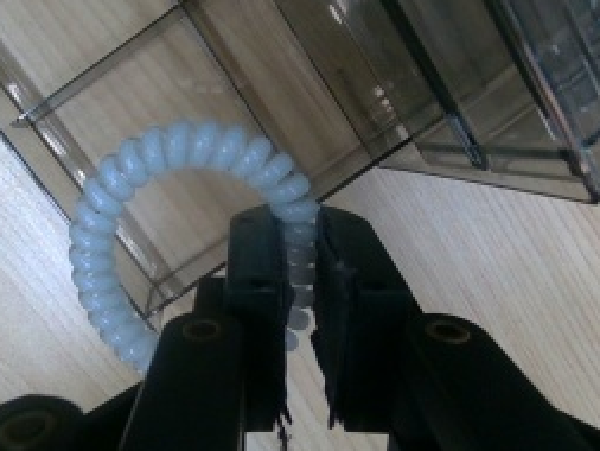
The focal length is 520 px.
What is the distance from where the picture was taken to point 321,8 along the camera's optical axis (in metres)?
0.180

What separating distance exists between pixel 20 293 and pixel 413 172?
0.151 metres

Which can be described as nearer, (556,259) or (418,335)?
(418,335)

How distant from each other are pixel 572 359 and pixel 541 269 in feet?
0.150

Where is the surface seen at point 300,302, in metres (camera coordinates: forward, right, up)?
(0.102, 0.000, -0.015)

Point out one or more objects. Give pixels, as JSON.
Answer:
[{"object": "ring", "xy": [129, 217]}]

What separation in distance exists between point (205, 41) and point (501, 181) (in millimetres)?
107

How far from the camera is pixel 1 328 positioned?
17.7 centimetres

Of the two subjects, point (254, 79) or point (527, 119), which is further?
point (254, 79)

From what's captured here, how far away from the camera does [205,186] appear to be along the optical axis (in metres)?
0.184

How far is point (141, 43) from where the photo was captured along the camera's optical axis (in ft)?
0.555

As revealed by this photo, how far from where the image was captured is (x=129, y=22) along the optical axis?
167 mm

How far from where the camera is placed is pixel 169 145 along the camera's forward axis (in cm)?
8.9

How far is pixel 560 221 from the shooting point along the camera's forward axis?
0.220 metres

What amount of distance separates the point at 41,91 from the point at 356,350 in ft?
0.471

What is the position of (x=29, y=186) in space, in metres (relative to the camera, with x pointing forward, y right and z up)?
(0.170, -0.094, 0.014)

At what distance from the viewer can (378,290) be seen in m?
0.076

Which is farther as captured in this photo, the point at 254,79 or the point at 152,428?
the point at 254,79
